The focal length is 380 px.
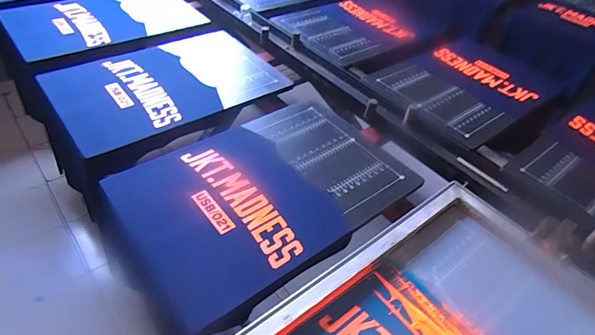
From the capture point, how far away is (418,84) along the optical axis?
1170 mm

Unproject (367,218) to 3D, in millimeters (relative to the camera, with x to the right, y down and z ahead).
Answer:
(144, 104, 789)

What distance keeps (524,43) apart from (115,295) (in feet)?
6.437

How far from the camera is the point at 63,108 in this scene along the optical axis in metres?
0.910

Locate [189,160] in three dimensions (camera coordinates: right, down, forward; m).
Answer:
(-0.242, -0.017, 0.844)

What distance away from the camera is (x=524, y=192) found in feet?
2.915

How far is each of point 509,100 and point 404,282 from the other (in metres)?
0.775

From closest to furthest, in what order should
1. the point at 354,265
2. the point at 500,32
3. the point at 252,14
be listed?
the point at 354,265
the point at 252,14
the point at 500,32

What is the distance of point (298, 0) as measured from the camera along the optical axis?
61.28 inches

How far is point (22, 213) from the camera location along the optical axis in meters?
1.555

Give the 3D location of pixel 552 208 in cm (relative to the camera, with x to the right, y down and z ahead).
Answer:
(56.3, 9.1, 85.8)

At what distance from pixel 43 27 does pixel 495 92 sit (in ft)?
4.598

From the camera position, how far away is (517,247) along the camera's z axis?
0.748 m

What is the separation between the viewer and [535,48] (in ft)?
5.404

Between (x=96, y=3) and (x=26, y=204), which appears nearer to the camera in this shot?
(x=96, y=3)

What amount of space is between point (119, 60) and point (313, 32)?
65.9 centimetres

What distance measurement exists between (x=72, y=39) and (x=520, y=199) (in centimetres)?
130.9

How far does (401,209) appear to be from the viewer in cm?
82.3

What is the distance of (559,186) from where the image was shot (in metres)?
0.905

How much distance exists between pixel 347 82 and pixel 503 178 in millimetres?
490

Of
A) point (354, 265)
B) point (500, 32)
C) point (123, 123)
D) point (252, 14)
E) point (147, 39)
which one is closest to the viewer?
point (354, 265)

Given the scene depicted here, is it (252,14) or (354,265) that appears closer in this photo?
(354,265)

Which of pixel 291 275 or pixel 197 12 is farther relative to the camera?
pixel 197 12
